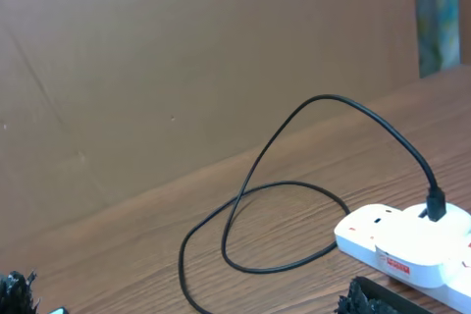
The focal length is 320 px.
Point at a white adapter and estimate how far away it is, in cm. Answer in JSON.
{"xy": [452, 263], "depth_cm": 23.2}
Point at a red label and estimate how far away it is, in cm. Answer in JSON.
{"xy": [393, 264], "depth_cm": 24.9}
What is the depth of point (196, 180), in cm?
61.8
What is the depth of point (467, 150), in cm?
39.2
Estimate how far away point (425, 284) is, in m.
0.235
